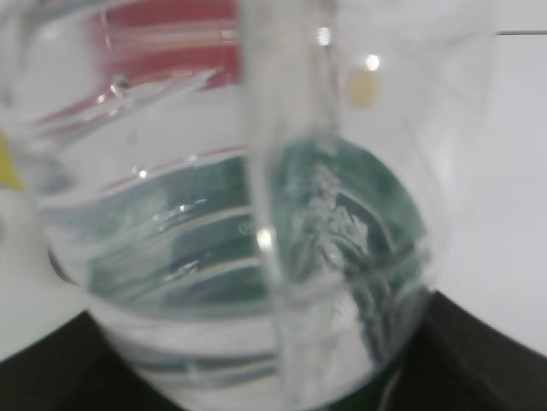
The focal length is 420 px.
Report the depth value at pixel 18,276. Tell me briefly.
Pixel 18,276 sits 32.4 centimeters from the camera.

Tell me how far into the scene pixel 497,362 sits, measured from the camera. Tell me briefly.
The range from the camera to pixel 497,362 is 6.7 centimeters.

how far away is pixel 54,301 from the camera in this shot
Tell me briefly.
From the viewpoint of this photo, pixel 54,301 is 35.0 centimeters away.

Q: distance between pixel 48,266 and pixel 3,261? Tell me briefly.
A straight line from pixel 48,266 to pixel 3,261 would be 4.0 centimeters long.

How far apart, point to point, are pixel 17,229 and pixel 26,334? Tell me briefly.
Between pixel 17,229 and pixel 26,334, the distance is 8.1 centimeters.

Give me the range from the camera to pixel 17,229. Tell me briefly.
Pixel 17,229 appears at a camera distance of 32.4 centimeters.

